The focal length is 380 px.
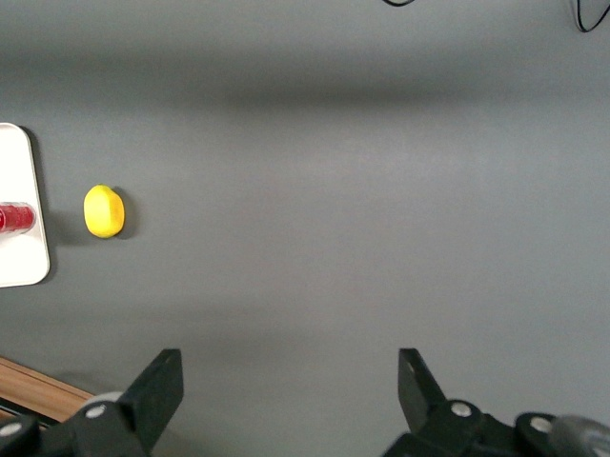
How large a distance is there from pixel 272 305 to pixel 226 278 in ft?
0.28

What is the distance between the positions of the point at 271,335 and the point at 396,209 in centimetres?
28.2

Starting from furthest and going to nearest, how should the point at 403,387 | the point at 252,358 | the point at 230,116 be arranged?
the point at 252,358, the point at 230,116, the point at 403,387

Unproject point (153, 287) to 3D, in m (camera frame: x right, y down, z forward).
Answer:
(-0.247, 0.097, 0.596)

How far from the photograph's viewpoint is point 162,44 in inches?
21.83

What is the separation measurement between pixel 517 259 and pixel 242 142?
1.526 feet

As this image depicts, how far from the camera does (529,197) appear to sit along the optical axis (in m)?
0.59

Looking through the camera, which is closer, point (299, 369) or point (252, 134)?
point (252, 134)

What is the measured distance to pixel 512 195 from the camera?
586 millimetres

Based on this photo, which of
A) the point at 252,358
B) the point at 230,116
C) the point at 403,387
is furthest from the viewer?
the point at 252,358

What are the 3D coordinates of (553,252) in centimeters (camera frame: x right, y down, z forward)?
(38.2, 4.3, 60.0)

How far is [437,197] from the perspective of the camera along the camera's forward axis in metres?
0.58

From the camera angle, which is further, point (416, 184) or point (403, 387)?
point (416, 184)

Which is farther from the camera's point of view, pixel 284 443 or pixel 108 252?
pixel 284 443

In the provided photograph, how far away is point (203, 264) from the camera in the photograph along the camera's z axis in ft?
1.94

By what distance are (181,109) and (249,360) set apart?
0.41 meters

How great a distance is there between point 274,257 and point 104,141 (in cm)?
30.9

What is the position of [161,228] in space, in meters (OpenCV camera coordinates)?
(-0.231, 0.005, 0.586)

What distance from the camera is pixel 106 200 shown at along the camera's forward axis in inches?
21.14

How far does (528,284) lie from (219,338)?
0.50m

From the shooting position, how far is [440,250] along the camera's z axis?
1.953 feet

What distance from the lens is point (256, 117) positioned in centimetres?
56.7

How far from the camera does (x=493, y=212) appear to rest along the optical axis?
1.930ft
